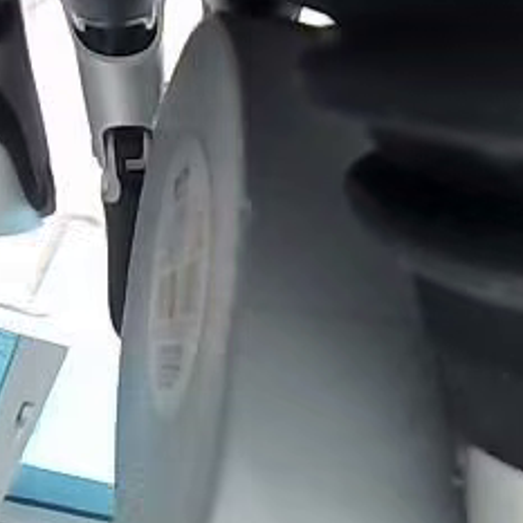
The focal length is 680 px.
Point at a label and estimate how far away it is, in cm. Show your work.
Position in the image: (185, 216)
Edge pixels: (172, 412), (189, 139)
Span in the image = sqrt((189 - 172)^2 + (412 - 139)^2) = 274 px
Physical span: about 3.7 cm
Depth = focal length * physical span / span in the image = 680 * 3.7 / 274 = 9.2 cm
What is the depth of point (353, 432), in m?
0.075
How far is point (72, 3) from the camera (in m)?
0.121
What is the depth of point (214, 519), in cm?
7.4
